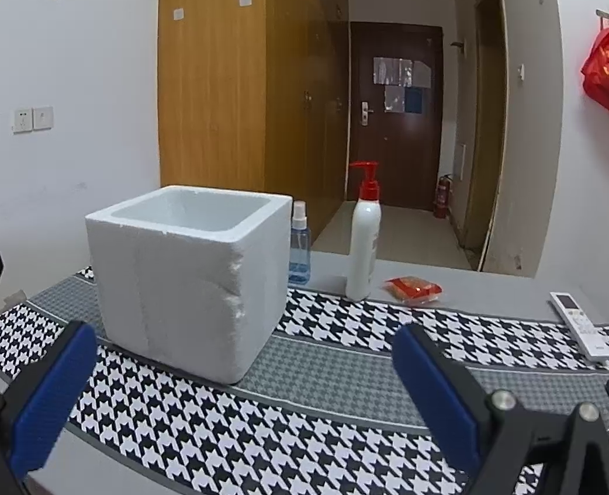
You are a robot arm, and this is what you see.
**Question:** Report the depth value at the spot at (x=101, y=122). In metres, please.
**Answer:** 1.267 m.

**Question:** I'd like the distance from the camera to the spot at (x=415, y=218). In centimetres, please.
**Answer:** 366.5 cm.

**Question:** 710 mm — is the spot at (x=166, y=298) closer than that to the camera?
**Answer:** Yes.

